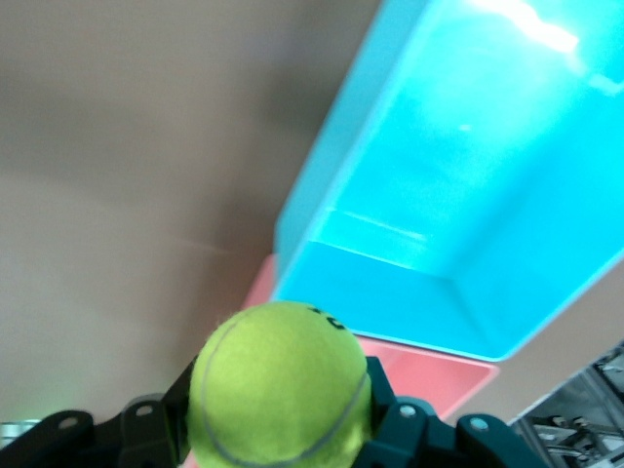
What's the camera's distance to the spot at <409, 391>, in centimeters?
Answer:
45.6 cm
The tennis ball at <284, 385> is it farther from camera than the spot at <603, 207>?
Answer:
No
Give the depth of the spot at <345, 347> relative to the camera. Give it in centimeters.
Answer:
12.3 cm
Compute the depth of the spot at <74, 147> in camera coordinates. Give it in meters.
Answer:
0.282 m
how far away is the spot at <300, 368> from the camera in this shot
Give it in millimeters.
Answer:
111 mm
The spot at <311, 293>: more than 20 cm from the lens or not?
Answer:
Yes
